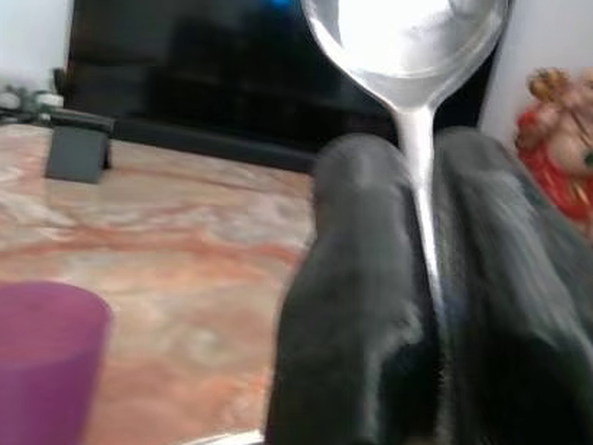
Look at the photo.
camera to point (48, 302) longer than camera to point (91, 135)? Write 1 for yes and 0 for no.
0

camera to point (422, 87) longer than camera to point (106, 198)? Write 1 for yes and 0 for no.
0

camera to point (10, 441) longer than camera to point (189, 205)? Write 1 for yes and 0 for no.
0

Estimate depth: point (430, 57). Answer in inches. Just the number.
4.5

